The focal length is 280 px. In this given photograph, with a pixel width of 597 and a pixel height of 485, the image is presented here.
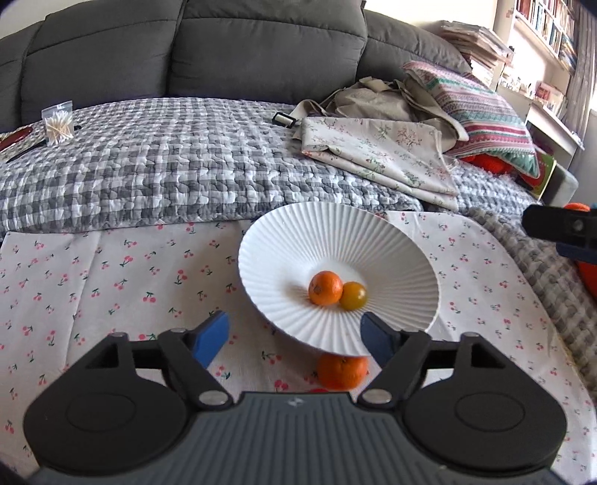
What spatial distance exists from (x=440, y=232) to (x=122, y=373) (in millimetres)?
445

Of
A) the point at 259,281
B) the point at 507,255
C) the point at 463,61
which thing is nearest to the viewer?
the point at 259,281

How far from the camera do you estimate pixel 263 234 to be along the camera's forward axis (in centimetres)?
30.3

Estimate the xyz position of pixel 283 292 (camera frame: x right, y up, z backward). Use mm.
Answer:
(-10, -40, -267)

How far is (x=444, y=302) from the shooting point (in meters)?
0.31

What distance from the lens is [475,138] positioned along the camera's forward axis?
0.51 metres

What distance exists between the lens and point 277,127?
1.785 ft

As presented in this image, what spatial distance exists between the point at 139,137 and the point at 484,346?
49.3 centimetres

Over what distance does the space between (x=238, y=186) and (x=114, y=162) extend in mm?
190

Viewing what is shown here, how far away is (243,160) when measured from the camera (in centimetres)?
38.4

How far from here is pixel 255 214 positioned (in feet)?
1.18

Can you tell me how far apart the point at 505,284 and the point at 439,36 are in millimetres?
1230

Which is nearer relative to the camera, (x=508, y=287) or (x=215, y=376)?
(x=215, y=376)

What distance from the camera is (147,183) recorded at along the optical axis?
0.32 m

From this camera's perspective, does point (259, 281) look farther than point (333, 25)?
No

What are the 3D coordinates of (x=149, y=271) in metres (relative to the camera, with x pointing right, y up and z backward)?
(-0.160, -0.023, -0.277)

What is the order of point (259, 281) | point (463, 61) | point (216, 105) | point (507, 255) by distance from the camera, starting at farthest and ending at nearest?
point (463, 61)
point (216, 105)
point (507, 255)
point (259, 281)

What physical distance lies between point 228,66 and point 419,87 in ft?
1.75

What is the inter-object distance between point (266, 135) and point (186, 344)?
44.9 cm

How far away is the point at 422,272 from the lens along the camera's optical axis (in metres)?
0.29

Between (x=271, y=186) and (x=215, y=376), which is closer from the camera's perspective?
(x=215, y=376)

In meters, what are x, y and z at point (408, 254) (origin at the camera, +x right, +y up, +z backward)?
(0.137, -0.004, -0.316)

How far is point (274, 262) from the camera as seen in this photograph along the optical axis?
0.29m
